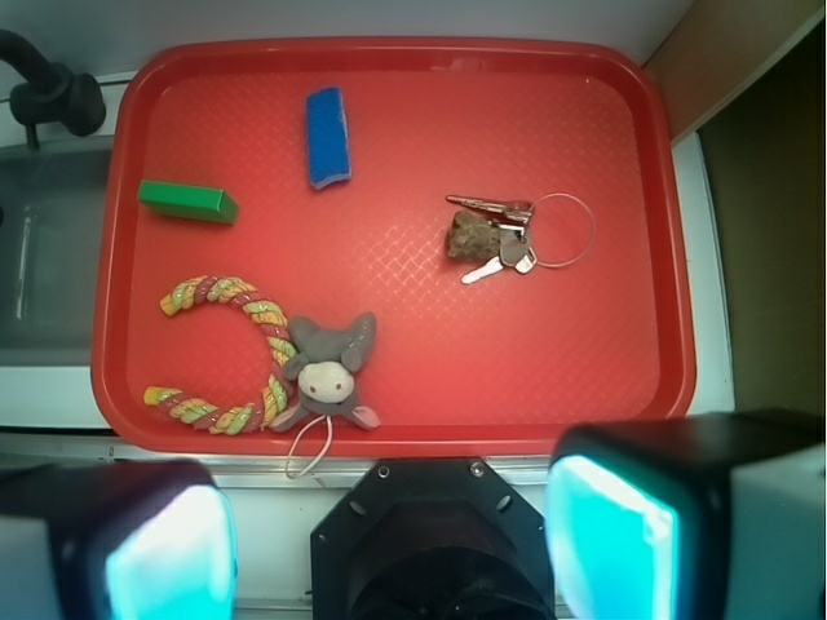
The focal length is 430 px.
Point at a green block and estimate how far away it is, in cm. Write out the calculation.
Position in the image: (168, 199)
Edge pixels: (138, 195), (237, 208)
Size in the image = √((237 − 138)² + (208 − 195)²) = 100 px
Actual size ≈ 6.5 cm
Depth = focal length × actual size / size in the image = 430 × 6.5 / 100 = 27.9 cm
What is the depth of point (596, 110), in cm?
31.0
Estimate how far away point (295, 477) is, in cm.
27.8
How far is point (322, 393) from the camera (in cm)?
24.8
